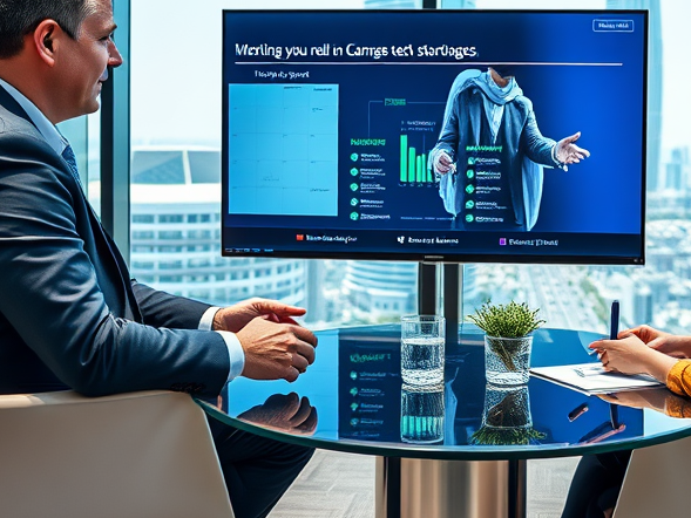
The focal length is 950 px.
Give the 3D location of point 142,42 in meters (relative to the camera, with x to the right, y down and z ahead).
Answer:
(-0.88, -0.95, 4.19)

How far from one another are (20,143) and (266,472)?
0.87 metres

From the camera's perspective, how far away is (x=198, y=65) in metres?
4.11

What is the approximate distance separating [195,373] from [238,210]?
1430 millimetres

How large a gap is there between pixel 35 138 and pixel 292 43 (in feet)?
4.64

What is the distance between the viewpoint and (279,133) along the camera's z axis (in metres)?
3.04

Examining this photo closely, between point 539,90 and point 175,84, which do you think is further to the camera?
point 175,84

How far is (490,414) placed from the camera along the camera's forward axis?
1622 mm

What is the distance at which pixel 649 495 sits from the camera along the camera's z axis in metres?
1.67

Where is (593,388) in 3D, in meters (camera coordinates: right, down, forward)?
(0.47, 0.25, 1.79)

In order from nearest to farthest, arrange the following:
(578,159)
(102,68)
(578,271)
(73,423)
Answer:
(73,423) < (102,68) < (578,159) < (578,271)

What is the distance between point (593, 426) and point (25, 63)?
50.9 inches

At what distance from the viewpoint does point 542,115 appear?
289cm

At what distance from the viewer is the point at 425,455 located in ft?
4.58

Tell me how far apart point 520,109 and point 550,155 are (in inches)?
6.8

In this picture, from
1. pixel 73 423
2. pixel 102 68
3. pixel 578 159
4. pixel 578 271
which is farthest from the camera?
pixel 578 271

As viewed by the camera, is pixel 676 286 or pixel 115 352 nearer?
pixel 115 352

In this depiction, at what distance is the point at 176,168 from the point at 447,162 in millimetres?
1652

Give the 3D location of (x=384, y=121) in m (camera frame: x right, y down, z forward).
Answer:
(0.12, -0.43, 2.97)

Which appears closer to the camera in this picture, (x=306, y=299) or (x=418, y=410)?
(x=418, y=410)

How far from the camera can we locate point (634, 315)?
390cm

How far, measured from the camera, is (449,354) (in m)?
2.24

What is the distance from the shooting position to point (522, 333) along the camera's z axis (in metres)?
1.80
